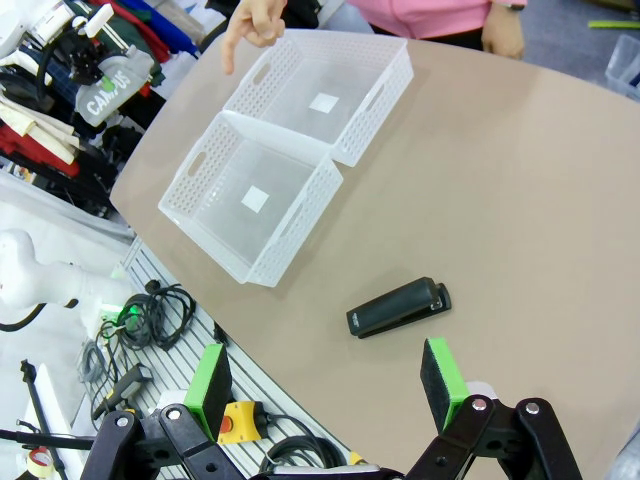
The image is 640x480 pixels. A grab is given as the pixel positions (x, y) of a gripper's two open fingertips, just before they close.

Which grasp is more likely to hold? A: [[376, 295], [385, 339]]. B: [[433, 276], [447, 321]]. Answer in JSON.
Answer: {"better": "A", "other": "off_balance"}

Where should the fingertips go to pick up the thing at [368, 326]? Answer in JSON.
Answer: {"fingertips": [[392, 286], [407, 332]]}

